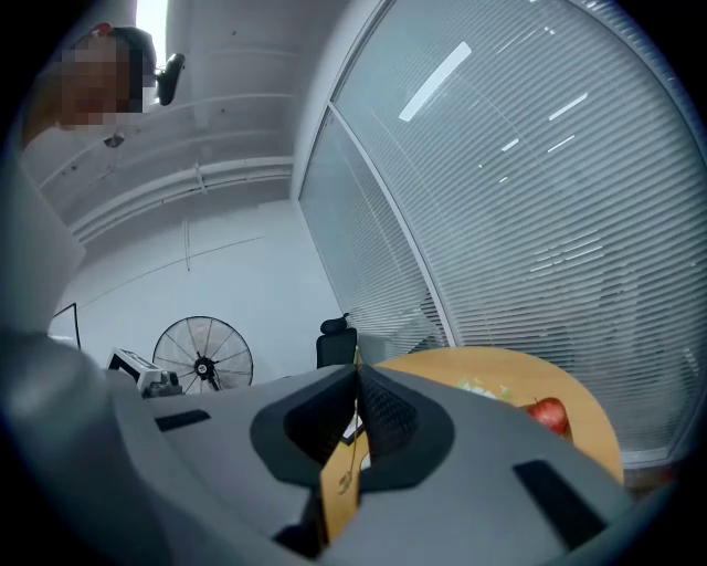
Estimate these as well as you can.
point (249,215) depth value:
1650 mm
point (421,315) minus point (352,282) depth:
-466 mm
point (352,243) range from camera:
1131 mm
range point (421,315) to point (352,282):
614 mm
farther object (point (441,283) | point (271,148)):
Point (271,148)
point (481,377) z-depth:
390 mm
